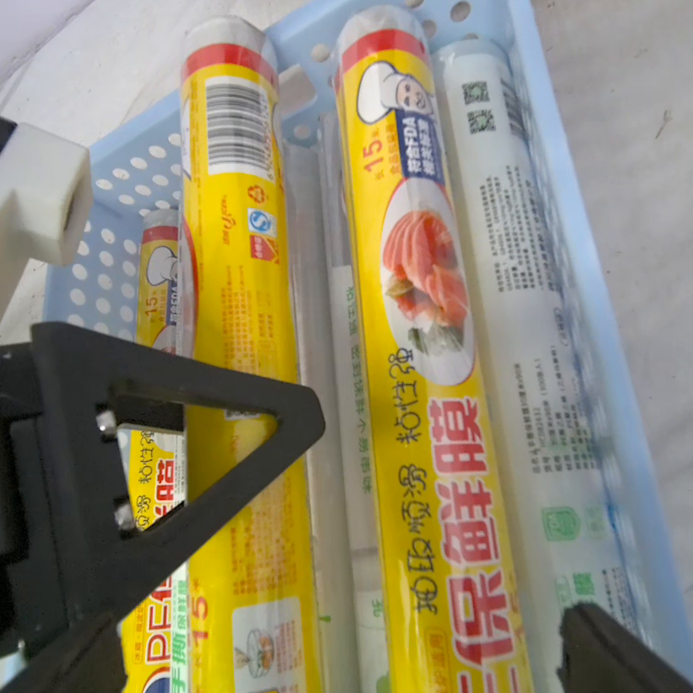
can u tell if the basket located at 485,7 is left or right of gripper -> Right.
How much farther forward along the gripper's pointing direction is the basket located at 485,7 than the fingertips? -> 17.0 centimetres.
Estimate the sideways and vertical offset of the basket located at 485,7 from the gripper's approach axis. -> 5.9 centimetres right, then 12.8 centimetres up.
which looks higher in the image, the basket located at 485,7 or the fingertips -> The basket located at 485,7.
